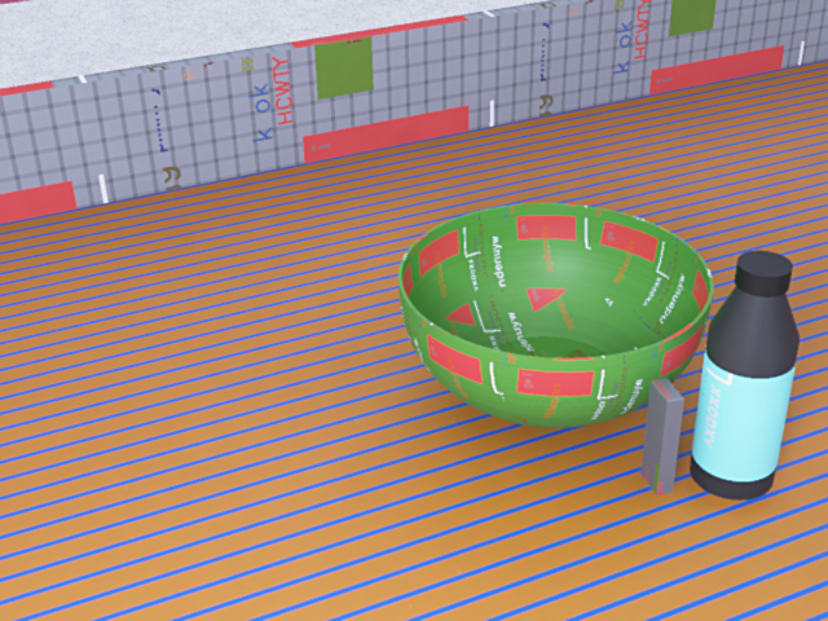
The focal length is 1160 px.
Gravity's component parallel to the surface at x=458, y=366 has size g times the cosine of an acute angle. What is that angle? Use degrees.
7 deg
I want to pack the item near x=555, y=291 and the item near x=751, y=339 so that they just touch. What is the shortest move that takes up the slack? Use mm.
14 millimetres
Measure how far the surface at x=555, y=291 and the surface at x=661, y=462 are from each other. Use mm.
199 millimetres
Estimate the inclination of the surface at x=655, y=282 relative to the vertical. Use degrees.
22 deg
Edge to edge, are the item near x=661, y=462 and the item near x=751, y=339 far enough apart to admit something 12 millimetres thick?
yes
